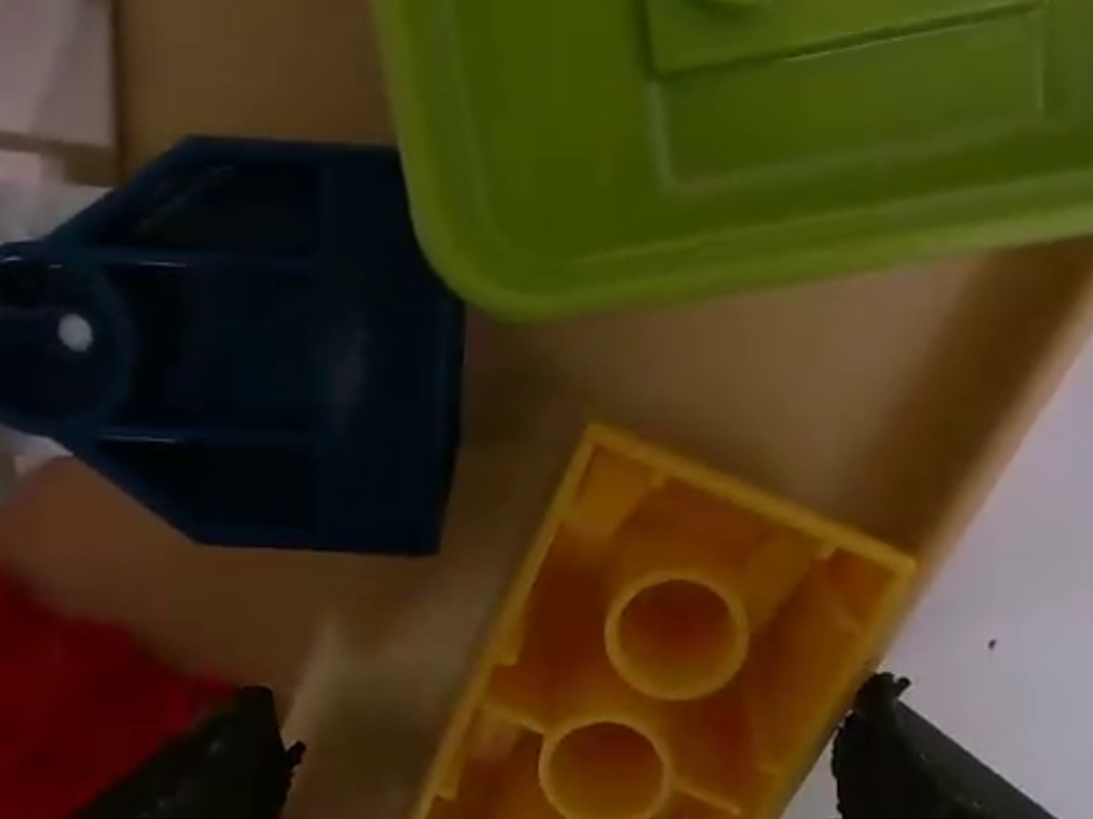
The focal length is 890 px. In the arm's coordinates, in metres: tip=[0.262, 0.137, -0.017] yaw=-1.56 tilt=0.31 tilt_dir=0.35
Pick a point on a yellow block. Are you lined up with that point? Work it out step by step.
Yellow block: at (609, 763)
Going straight down, the gripper lands at: (553, 740)
Error right in the image ≈ 0.007 m
Error up in the image ≈ 0.001 m
Image right, in the arm's axes = (cos(yaw), sin(yaw)) = (cos(-1.56), sin(-1.56)) = (0.011, -1.000)
Image up, in the arm's axes = (-sin(yaw), cos(yaw)) = (1.000, 0.011)
Move = error right × image right + error up × image up = 0.007 × (0.011, -1.000) + 0.001 × (1.000, 0.011) = (0.001, -0.007) m
Goal = tip + move = (0.262, 0.137) + (0.001, -0.007) = (0.263, 0.130) m
Distance to move = √(0.001² + (-0.007)²) = 0.007 m
Lined up (within 0.02 m)? 0.007 < 0.02, so yes
